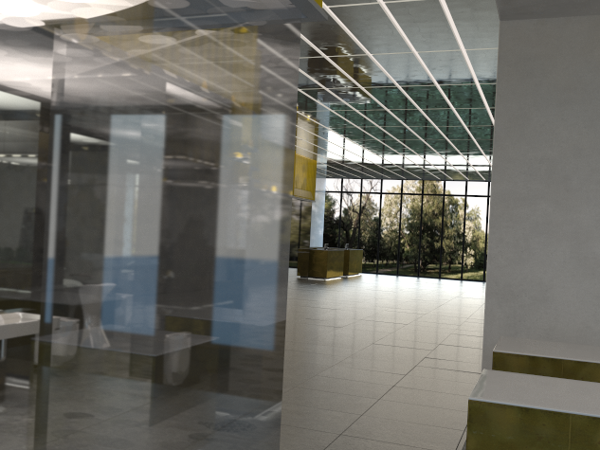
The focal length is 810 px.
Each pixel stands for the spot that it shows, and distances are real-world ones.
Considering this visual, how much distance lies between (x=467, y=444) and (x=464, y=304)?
84.1 feet

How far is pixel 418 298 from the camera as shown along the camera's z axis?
1285 inches

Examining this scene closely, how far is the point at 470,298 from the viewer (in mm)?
34779

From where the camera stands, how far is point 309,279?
40.8 m

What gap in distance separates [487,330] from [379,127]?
658 inches

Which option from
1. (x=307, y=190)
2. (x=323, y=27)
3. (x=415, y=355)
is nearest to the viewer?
(x=323, y=27)

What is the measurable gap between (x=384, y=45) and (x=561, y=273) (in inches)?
241

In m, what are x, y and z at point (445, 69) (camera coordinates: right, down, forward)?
(3.00, -3.29, 18.24)

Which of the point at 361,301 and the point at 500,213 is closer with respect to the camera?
the point at 500,213

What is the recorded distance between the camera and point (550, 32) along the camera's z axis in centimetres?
1196

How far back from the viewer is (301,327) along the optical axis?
1996 cm

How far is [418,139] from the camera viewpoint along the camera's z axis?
31069mm

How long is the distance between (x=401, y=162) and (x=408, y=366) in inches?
1026

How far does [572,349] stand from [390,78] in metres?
10.8

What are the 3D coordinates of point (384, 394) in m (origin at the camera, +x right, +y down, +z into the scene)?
(1.16, 2.45, 12.22)

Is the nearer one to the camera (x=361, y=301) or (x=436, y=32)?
(x=436, y=32)

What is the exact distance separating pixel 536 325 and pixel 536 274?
27.3 inches

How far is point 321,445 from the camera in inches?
351

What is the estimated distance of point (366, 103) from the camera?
23.0 metres

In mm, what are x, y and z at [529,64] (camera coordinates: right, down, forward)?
(3054, -2191, 12020)

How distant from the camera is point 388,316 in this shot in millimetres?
24315

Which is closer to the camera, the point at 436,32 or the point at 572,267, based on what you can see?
the point at 572,267

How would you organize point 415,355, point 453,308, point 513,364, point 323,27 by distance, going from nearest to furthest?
1. point 513,364
2. point 323,27
3. point 415,355
4. point 453,308
